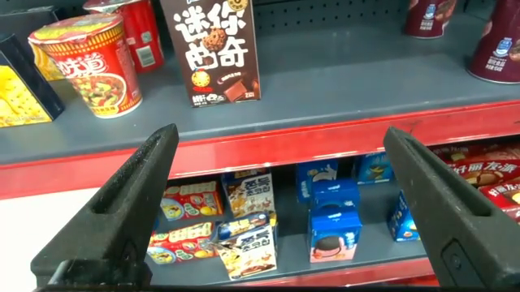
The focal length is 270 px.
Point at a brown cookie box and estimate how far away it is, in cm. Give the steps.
Pixel: (213, 51)
Opposite edges: (177, 54), (255, 44)
Size in pixels = √((255 - 177)² + (54 - 44)²) = 79 px
True size ≈ 8.6 cm
Distance from the camera = focal length × true size / size in pixels = 270 × 8.6 / 79 = 29.4 cm
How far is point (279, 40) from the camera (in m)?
0.50
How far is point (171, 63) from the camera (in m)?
0.46
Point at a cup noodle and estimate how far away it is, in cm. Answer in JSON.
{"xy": [89, 65], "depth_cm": 29.3}
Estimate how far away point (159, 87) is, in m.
0.40
